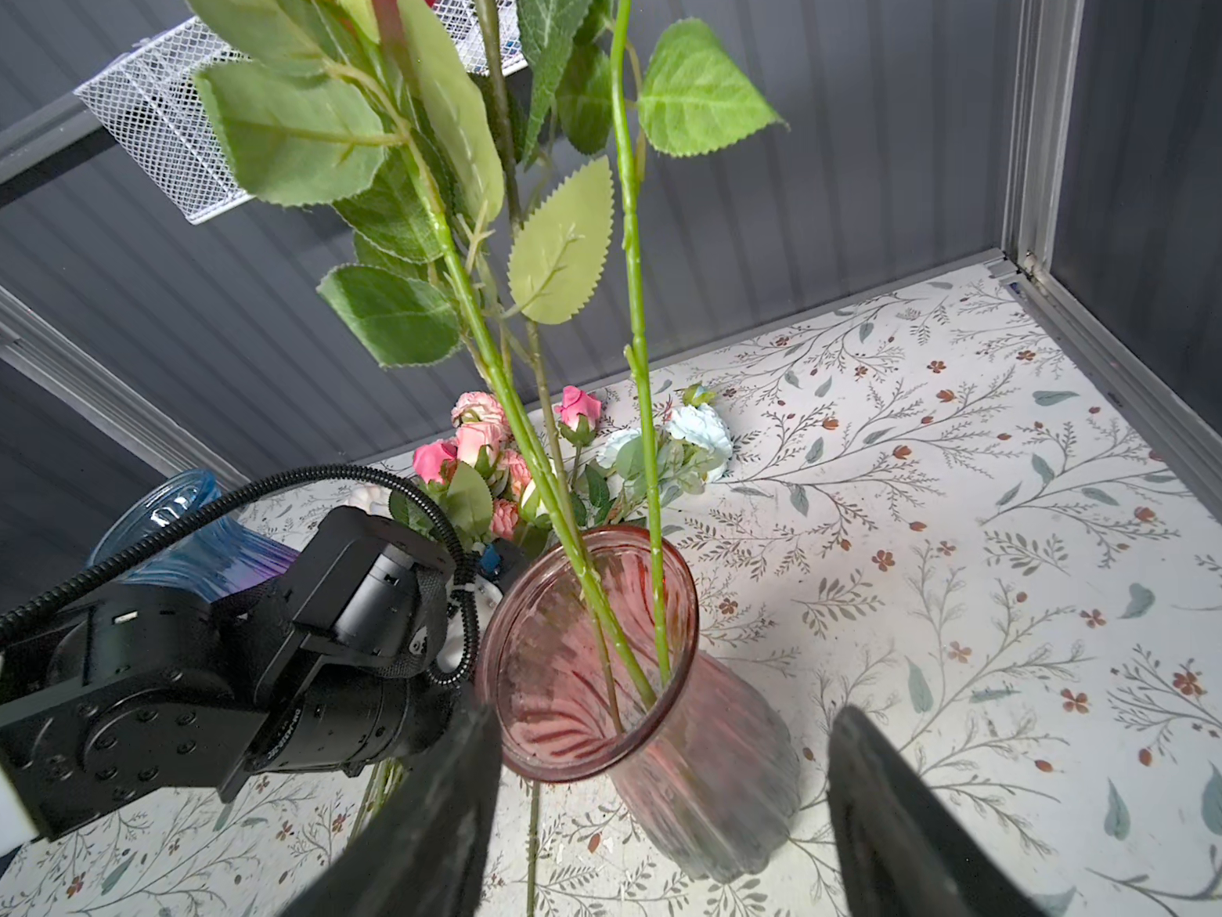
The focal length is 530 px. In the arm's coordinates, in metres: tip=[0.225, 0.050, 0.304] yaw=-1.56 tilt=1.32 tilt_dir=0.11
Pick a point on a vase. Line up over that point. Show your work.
Vase: pixel (725, 824)
Where the gripper would land: below the picture
Error right in the picture ≈ -0.045 m
Error up in the picture ≈ 0.040 m
Picture right, in the arm's axes = (cos(yaw), sin(yaw)) = (cos(-1.56), sin(-1.56)) = (0.011, -1.000)
Picture up, in the arm's axes = (-sin(yaw), cos(yaw)) = (1.000, 0.011)
Move = error right * picture right + error up * picture up = -0.045 * (0.011, -1.000) + 0.040 * (1.000, 0.011) = (0.040, 0.045) m
New position = tip + move = (0.225, 0.050) + (0.040, 0.045) = (0.265, 0.095) m
Length of the move = sqrt(0.040^2 + 0.045^2) = 0.060 m
Lined up to begin with (within 0.02 m)? 0.060 >= 0.02, so no
